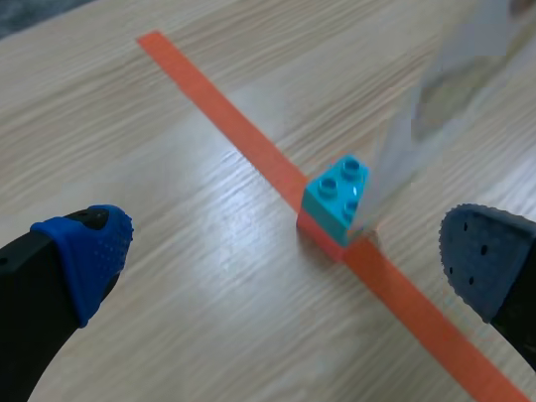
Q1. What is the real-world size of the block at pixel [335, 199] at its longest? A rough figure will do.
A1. About 37 mm, I think.

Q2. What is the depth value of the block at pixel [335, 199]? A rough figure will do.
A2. 186 mm.

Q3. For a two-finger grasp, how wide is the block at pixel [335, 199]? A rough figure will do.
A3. 26 mm

